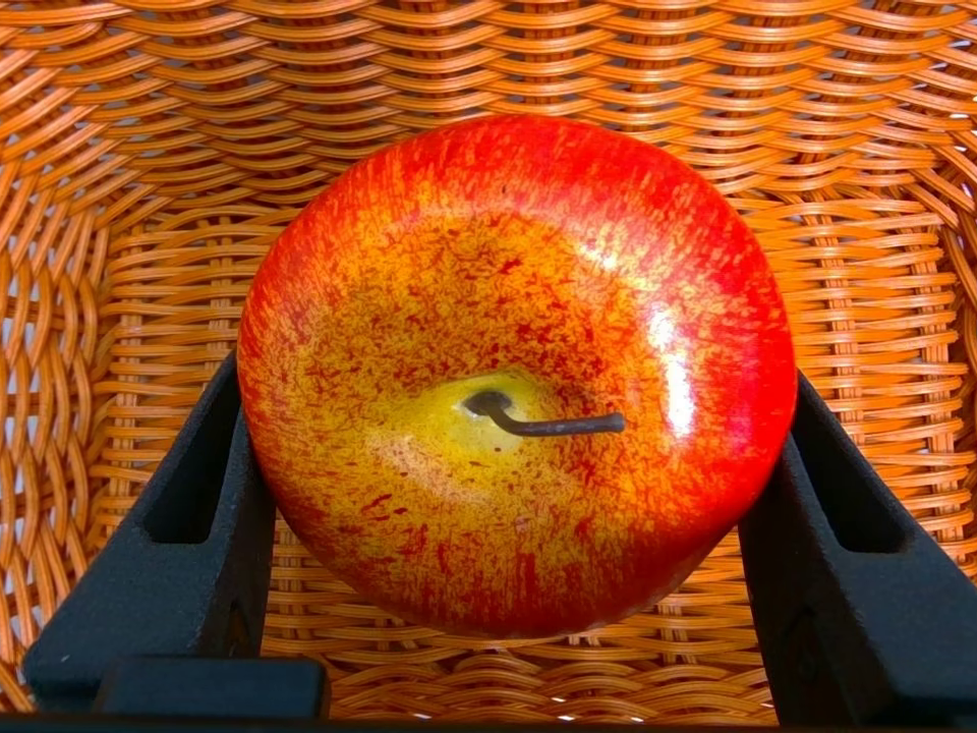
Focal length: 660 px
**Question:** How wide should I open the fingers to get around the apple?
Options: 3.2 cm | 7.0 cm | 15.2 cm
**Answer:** 7.0 cm

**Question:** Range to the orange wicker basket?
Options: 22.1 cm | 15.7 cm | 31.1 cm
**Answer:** 15.7 cm

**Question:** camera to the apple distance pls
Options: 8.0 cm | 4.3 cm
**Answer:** 8.0 cm

